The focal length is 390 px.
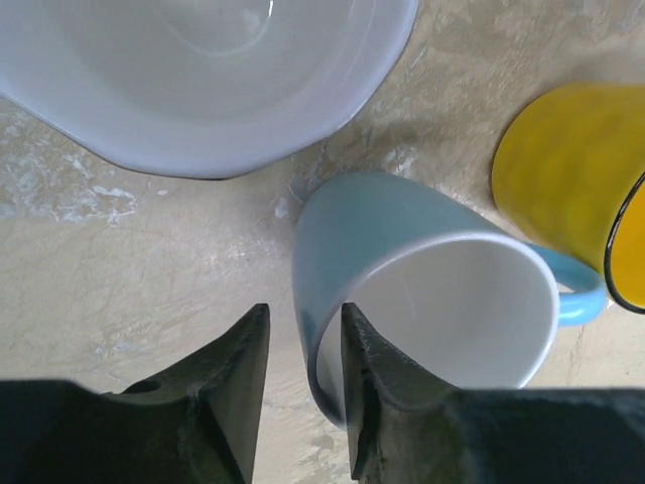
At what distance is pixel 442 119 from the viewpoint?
7.73 inches

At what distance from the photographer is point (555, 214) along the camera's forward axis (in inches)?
6.56

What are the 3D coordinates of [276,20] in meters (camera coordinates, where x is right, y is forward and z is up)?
(-0.021, 0.162, 0.094)

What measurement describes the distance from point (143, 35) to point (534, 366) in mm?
193

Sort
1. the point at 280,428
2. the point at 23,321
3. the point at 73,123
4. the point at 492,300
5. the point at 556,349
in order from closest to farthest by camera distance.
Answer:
1. the point at 73,123
2. the point at 492,300
3. the point at 23,321
4. the point at 280,428
5. the point at 556,349

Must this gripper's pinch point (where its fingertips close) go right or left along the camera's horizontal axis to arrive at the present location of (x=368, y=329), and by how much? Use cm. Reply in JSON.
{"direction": "right", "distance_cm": 2.0}

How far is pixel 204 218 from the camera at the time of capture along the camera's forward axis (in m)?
0.20

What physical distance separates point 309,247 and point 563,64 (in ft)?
0.54

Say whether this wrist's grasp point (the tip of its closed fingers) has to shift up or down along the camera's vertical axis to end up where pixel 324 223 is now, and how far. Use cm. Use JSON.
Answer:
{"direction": "up", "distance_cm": 3.3}

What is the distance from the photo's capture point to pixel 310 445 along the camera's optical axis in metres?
0.29

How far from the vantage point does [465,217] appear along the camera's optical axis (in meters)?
0.12

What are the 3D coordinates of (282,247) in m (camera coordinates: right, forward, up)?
(-0.024, 0.210, -0.001)

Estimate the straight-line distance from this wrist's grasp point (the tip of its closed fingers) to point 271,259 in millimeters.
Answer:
70

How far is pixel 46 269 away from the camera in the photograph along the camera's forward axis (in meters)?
0.19

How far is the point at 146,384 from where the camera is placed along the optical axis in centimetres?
7.5

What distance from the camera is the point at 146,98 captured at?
2.97 inches

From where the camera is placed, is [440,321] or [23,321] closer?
[440,321]

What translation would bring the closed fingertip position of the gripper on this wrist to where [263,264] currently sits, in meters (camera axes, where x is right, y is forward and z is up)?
(-0.027, 0.065, 0.014)

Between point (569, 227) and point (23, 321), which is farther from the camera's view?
point (23, 321)

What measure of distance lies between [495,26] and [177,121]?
170 mm

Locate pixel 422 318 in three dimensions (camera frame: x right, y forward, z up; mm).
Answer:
(43, 178, -33)

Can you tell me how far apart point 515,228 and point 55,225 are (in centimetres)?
24.7

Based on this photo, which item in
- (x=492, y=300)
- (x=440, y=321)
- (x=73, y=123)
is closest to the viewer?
(x=73, y=123)

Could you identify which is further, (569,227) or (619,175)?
(569,227)

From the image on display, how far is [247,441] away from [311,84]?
8.2 centimetres

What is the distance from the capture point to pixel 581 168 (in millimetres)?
154

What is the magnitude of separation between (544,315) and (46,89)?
0.14 meters
